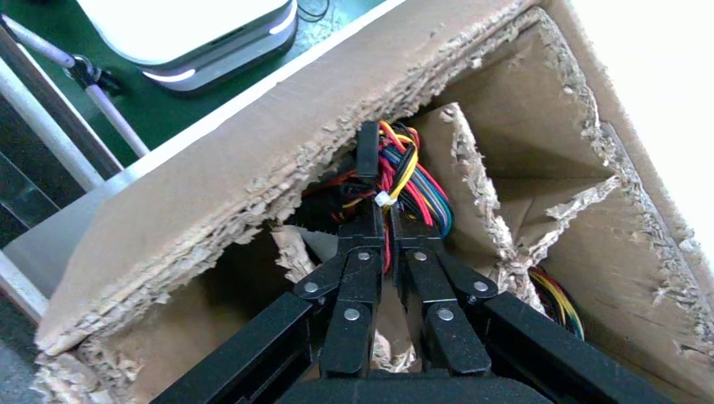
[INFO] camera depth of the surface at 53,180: 46.1 cm
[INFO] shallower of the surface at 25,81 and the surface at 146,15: the surface at 25,81
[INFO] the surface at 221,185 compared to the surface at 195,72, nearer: the surface at 221,185
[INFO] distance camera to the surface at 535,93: 20.1 cm
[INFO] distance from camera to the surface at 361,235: 13.0 cm
